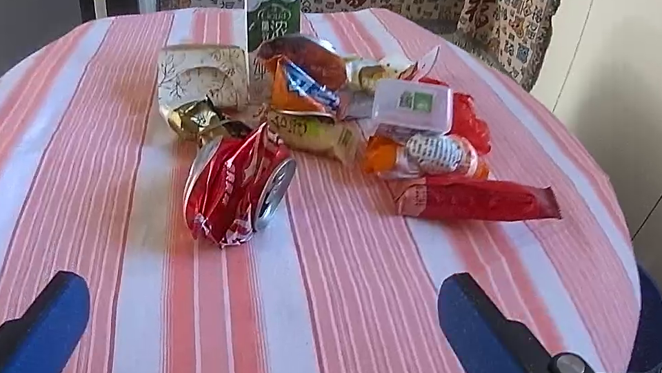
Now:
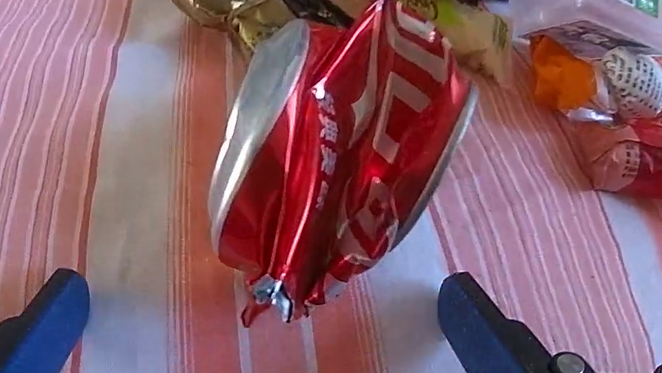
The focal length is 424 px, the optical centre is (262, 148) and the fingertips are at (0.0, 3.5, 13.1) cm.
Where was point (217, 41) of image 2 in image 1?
[192, 146]
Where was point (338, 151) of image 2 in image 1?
[235, 186]
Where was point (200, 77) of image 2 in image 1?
[183, 163]
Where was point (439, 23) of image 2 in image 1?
[306, 134]
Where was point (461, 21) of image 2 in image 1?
[319, 132]
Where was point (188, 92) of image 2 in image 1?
[177, 170]
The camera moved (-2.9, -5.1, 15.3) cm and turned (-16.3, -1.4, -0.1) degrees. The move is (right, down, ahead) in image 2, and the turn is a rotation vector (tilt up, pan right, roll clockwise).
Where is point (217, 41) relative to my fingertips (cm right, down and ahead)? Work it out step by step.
Match in image 1: (192, 146)
Lens distortion: too large to triangulate
Depth by eye: about 16.8 cm
Right of the camera: about -1.8 cm
Down from the camera: about -4.4 cm
From the fingertips = (right, down, depth) - fingertips = (-1.8, -4.4, 16.8) - (0.0, 3.5, 13.1) = (-1.8, -7.9, 3.7) cm
Would closing now pinch that exact spot? no
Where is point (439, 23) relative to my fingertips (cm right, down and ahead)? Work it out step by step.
Match in image 1: (306, 134)
Lens distortion: too large to triangulate
Depth by eye: about 15.3 cm
Right of the camera: about 7.1 cm
Down from the camera: about -5.0 cm
From the fingertips = (right, down, depth) - fingertips = (7.1, -5.0, 15.3) - (0.0, 3.5, 13.1) = (7.1, -8.5, 2.2) cm
Would closing now pinch that exact spot? no
